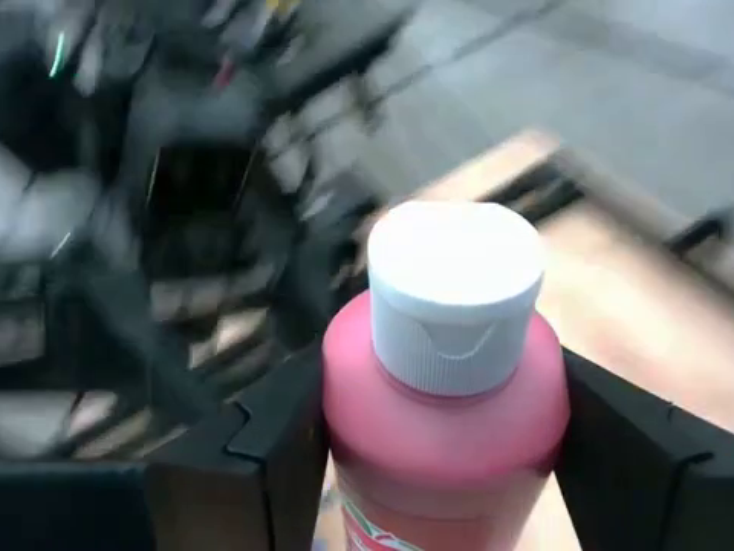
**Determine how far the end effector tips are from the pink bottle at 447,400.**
28 mm.

